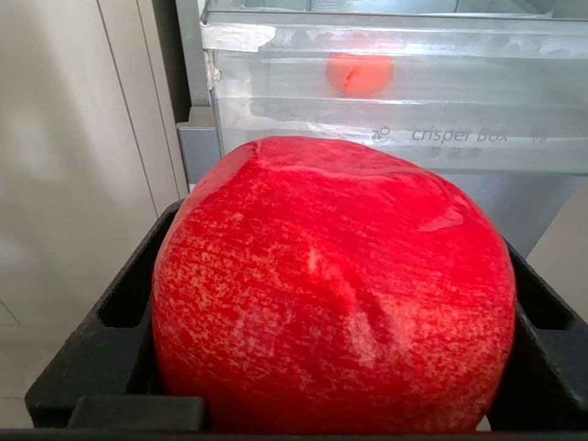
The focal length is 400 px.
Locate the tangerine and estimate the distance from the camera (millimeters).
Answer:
(359, 72), 327 millimeters

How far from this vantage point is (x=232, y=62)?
31.9cm

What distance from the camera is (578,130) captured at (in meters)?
0.37

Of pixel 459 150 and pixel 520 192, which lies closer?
pixel 459 150

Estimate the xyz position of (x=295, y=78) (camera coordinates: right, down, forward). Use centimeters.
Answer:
(0.1, -11.8, 32.8)

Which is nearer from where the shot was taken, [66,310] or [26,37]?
[26,37]

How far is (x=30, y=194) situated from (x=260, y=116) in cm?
60.5

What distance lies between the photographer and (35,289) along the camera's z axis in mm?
942

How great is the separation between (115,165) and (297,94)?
47.3 centimetres

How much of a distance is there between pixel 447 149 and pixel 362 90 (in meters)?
0.11

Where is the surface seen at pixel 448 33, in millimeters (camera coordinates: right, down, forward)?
(121, -147, 310)

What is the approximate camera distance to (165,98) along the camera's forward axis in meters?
0.60

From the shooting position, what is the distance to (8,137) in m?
0.64

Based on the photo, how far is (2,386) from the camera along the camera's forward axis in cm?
103.3

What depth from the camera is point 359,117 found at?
354mm

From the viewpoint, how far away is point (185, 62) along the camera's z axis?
571 millimetres

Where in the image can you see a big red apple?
[333, 244]

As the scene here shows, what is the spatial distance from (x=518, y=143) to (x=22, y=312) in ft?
3.84

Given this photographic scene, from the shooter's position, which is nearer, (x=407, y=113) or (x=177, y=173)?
(x=407, y=113)
